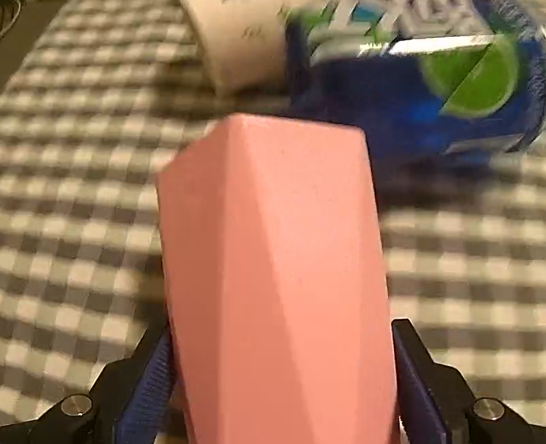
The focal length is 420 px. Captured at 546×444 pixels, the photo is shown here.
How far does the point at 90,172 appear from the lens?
0.175m

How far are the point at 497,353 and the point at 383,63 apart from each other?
0.349ft

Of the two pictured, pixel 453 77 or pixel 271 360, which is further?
pixel 453 77

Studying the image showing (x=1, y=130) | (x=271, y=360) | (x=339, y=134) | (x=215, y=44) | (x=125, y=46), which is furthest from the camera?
(x=125, y=46)

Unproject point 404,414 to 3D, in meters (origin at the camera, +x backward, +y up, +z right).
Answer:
(-0.088, -0.045, 0.030)

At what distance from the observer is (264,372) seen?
0.084 meters

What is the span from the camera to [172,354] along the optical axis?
0.103m

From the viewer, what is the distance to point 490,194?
0.163 meters

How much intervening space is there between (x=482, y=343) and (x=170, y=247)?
11.0cm

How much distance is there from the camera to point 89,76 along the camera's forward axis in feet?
0.684

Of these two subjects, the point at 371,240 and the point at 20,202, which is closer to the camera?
the point at 371,240

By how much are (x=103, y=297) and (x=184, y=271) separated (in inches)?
2.46

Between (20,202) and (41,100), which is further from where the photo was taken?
(41,100)

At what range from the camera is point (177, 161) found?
4.45 inches

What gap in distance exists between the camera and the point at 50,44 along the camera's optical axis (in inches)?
8.98

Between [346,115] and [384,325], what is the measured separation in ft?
0.208

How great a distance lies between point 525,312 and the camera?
0.136 meters

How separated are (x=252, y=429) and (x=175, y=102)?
15.8cm

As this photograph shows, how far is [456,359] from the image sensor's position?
13.0 centimetres

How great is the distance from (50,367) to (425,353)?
0.126 m

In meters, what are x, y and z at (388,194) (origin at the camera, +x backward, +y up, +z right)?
(-0.165, 0.011, 0.046)

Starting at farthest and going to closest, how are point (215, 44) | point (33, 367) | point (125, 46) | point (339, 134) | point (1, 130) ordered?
point (125, 46) > point (1, 130) > point (215, 44) > point (33, 367) > point (339, 134)

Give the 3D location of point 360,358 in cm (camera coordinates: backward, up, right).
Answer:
(-8.8, -3.0, 1.9)
